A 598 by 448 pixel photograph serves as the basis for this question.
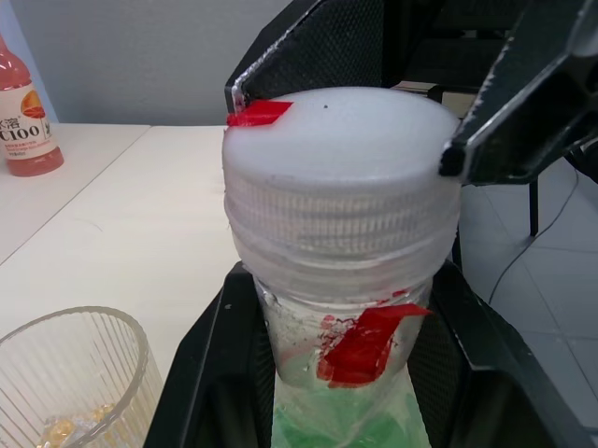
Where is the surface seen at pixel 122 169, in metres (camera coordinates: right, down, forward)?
(-0.235, -0.074, 0.490)

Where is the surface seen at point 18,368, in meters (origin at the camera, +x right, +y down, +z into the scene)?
(-0.118, 0.060, 0.154)

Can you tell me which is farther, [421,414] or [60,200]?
[60,200]

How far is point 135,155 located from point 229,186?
1.727ft

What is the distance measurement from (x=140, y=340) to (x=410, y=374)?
11.7 centimetres

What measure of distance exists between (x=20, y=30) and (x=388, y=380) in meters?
0.85

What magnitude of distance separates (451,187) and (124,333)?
0.16 metres

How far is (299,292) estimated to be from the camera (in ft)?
0.18

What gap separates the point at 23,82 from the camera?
1.460 feet

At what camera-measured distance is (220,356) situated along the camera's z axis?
0.06 metres

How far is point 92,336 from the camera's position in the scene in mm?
169

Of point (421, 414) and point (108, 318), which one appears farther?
point (108, 318)

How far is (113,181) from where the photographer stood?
45.9cm

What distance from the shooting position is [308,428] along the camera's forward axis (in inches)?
3.21

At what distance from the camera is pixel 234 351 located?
0.188ft

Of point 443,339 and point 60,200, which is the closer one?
point 443,339

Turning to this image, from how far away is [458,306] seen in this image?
6.2cm

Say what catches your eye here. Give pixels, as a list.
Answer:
- glass [66,383]
